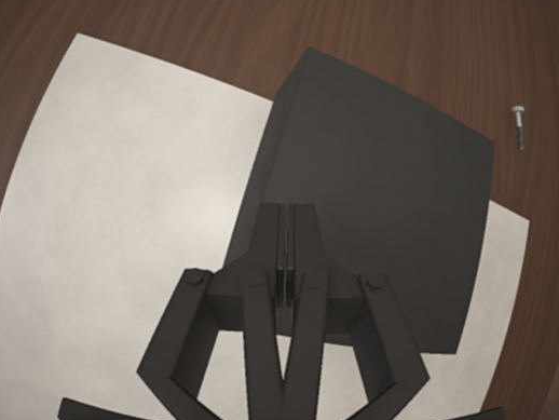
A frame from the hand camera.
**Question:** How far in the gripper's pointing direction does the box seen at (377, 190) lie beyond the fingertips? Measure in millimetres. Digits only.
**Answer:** 36

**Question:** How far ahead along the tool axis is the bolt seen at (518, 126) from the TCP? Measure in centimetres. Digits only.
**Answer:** 16.7

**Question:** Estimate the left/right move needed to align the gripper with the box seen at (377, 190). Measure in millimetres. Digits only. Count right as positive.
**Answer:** 40

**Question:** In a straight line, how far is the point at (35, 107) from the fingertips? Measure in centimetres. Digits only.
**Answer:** 17.6

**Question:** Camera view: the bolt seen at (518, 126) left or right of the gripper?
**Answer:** right

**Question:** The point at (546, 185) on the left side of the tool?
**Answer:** No.

